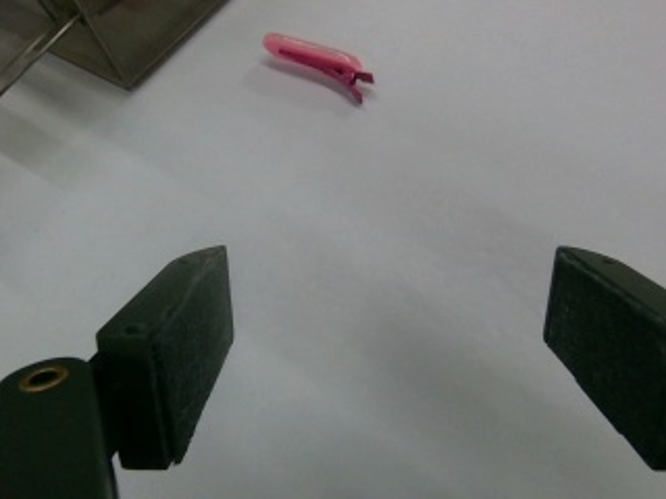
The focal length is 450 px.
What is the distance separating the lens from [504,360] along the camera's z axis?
0.461 feet

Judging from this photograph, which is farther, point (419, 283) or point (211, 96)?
point (211, 96)

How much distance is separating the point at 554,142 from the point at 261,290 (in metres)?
0.127

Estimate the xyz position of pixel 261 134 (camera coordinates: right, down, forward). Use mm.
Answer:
(-29, -47, 186)

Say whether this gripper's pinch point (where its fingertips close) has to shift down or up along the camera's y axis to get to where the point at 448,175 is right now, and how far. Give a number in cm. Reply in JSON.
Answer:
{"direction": "up", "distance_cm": 3.5}

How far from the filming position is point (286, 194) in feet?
0.567

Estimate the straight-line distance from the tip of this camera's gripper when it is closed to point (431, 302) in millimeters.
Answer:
45

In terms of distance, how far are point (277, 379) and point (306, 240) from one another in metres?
0.049

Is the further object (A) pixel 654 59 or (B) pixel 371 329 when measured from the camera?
(A) pixel 654 59

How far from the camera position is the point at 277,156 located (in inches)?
7.13

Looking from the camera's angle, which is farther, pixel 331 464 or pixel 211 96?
pixel 211 96

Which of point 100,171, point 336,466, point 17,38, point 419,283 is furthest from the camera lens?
point 17,38

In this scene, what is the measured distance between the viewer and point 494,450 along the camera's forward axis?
5.11 inches

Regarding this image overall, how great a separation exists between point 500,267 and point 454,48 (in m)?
0.107

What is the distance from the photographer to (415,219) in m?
0.164

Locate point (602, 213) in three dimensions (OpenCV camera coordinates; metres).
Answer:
(0.099, -0.013, 0.161)

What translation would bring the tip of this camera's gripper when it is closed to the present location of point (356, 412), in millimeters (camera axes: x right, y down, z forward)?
(-6, 43, 25)

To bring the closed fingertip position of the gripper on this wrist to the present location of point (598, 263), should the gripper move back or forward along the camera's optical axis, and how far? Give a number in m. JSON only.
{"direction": "back", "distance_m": 0.028}

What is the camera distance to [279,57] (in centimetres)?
20.1

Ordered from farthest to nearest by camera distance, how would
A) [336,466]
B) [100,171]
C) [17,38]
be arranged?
[17,38], [100,171], [336,466]

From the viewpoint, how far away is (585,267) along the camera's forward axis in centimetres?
8.2

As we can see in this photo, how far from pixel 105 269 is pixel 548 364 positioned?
15.4 cm

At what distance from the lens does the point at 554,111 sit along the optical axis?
18.2cm

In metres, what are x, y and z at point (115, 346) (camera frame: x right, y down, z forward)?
(-0.030, 0.014, 0.065)

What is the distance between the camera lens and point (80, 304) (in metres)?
0.159

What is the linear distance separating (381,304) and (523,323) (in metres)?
0.047
